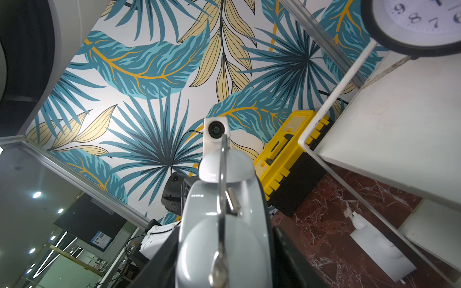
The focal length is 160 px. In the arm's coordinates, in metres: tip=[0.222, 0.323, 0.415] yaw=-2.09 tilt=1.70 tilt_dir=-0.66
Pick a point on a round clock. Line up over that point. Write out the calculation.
Round clock: at (415, 27)
Where the gripper would land: below the image
Offset right in the image ~ 0.192 m
Offset up in the image ~ 0.074 m
Image right, in the arm's axes = (cos(yaw), sin(yaw)) = (cos(-2.09), sin(-2.09)) = (-0.496, -0.868)
Image up, in the arm's axes = (-sin(yaw), cos(yaw)) = (0.868, -0.496)
Move = offset right * image right + offset up * image up = 0.192 * (-0.496, -0.868) + 0.074 * (0.868, -0.496) = (-0.031, -0.203) m
Target = tip + move = (0.222, 0.323) + (-0.031, -0.203) = (0.191, 0.120) m
Distance to move = sqrt((-0.031)**2 + (-0.203)**2) = 0.205 m
Lined up to begin with (within 0.02 m)? 0.205 >= 0.02, so no
